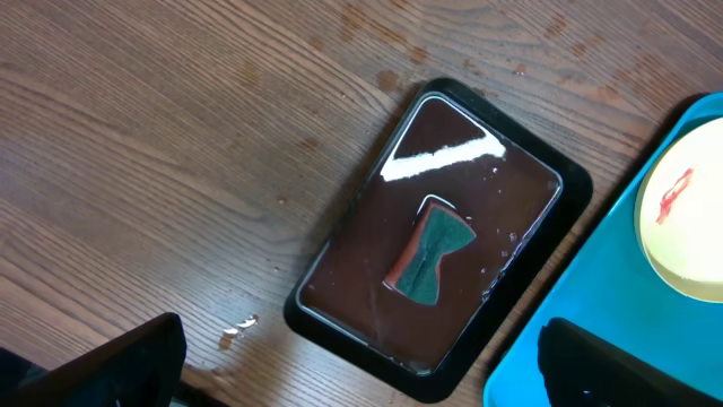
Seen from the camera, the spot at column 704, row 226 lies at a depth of 37.5 cm.
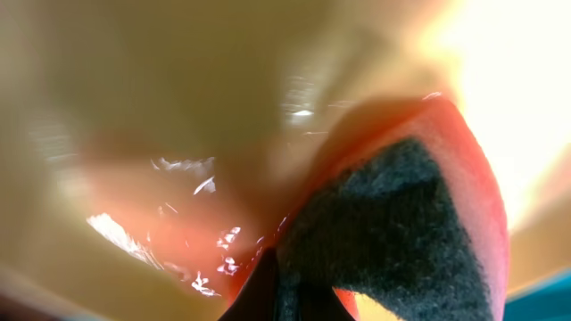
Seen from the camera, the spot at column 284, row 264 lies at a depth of 8.0 cm.
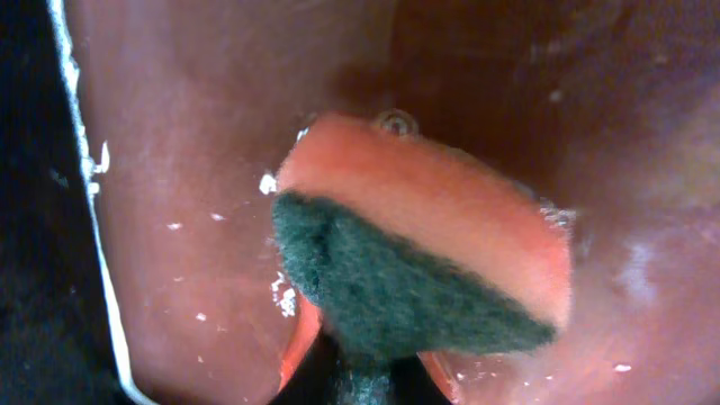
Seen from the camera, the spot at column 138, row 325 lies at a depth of 12.6 cm.
